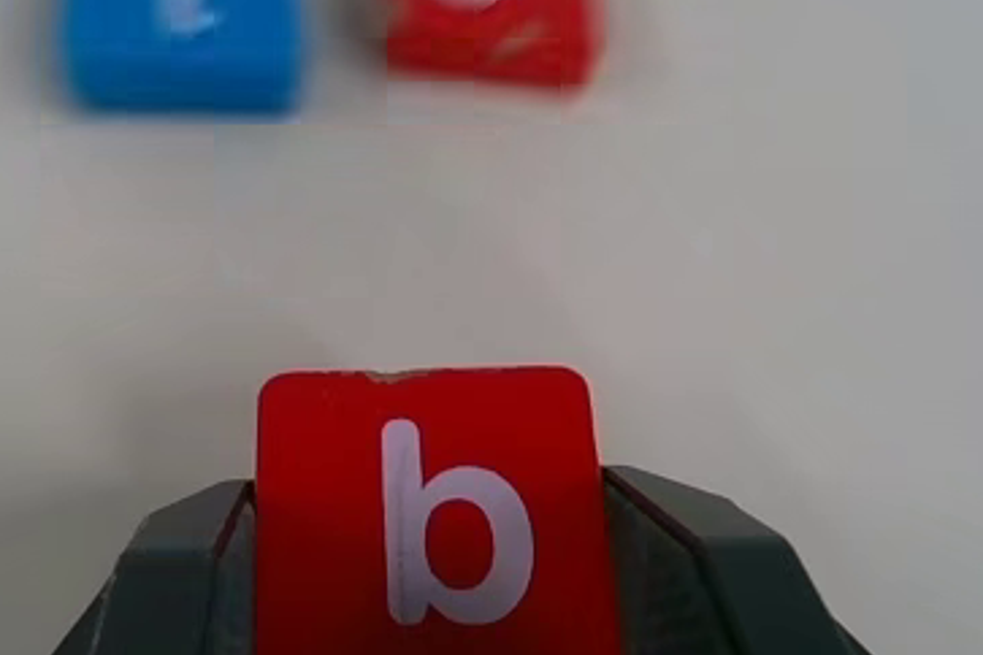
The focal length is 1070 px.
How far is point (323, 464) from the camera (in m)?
0.098
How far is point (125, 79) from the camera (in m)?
0.151
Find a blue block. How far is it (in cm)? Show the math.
Location: (185, 9)
Endpoints: (66, 7), (299, 13)
Size in the image = √((299 - 66)² + (13 - 7)²) = 233 px
Real size ≈ 3.3 cm
Distance from the camera = focal length · real size / size in the image = 1070 · 3.3 / 233 = 15.2 cm
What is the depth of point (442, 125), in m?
0.166
